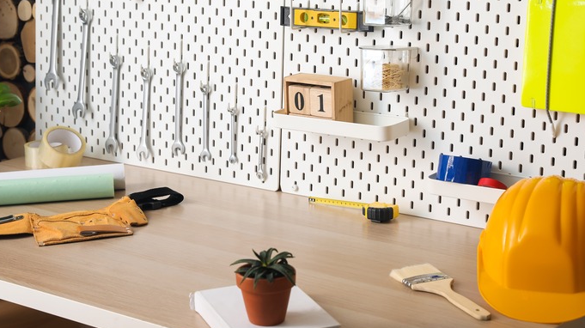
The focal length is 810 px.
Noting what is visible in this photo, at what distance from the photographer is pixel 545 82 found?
1618 mm

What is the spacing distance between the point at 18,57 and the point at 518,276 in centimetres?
181

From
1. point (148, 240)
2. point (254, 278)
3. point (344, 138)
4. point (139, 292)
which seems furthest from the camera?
point (344, 138)

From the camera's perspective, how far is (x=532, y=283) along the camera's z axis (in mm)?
1333

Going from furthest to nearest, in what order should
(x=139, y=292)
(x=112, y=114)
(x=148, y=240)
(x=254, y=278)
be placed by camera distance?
(x=112, y=114)
(x=148, y=240)
(x=139, y=292)
(x=254, y=278)

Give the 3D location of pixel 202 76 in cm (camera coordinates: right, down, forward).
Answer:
(-24, -23, 212)

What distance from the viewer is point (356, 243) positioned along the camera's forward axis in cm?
165

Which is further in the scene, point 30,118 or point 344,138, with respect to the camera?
point 30,118

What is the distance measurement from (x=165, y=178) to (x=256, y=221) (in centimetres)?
46

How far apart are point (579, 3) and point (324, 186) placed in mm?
729

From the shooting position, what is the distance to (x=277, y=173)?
2029 millimetres

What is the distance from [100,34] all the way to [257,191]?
2.21ft

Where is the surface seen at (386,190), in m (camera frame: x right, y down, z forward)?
(0.22, 0.06, 1.88)

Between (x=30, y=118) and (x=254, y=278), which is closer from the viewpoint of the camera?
(x=254, y=278)

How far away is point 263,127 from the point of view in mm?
2030

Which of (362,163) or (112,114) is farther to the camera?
(112,114)

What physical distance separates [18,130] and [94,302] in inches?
57.4

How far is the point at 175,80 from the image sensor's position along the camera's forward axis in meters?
2.16

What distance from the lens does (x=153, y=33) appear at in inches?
85.9

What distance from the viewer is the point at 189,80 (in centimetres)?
214

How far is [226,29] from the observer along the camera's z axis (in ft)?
6.72

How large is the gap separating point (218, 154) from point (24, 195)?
51cm

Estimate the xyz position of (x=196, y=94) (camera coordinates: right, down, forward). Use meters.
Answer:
(-0.26, -0.19, 2.14)
